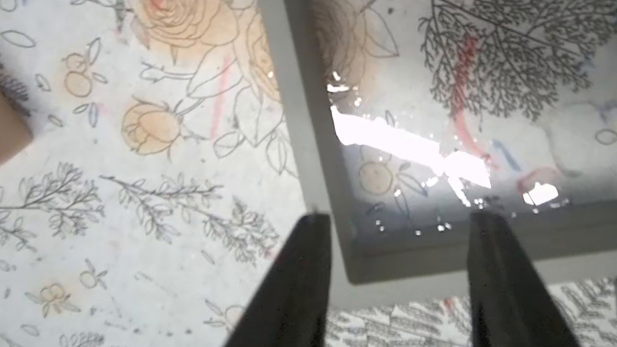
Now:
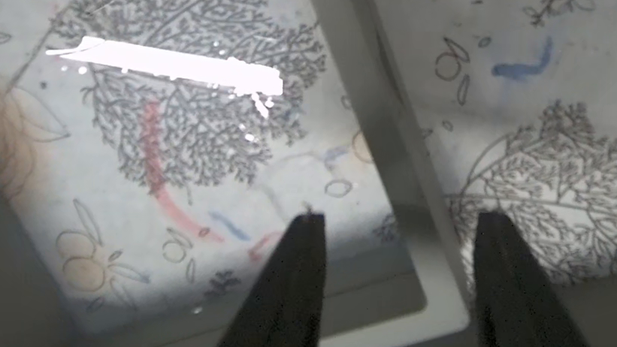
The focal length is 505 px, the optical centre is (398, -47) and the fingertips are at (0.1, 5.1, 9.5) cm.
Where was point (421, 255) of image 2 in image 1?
out of view
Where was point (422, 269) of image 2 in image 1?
out of view
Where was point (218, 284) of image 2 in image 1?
[484, 207]
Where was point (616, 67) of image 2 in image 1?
out of view
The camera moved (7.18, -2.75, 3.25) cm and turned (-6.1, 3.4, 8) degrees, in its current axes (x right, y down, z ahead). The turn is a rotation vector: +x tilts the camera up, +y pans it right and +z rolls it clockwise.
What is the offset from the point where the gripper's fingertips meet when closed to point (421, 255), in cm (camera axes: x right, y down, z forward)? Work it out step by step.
Match in image 1: out of view, so can't triangulate
Estimated depth ≈ 10.5 cm
Right of the camera ≈ 0.5 cm
Down from the camera ≈ 5.9 cm
Offset = (right, down, depth) − fingertips = (0.5, 5.9, 10.5) − (0.1, 5.1, 9.5) = (0.4, 0.8, 1.0) cm
If I closed now, would that point be between the fingertips? maybe
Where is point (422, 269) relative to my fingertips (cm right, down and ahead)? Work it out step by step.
Match in image 1: out of view, so can't triangulate
Estimated depth ≈ 10.5 cm
Right of the camera ≈ 0.5 cm
Down from the camera ≈ 6.1 cm
Offset = (right, down, depth) − fingertips = (0.5, 6.1, 10.5) − (0.1, 5.1, 9.5) = (0.4, 1.0, 1.0) cm
If I closed now, would that point be between the fingertips? maybe
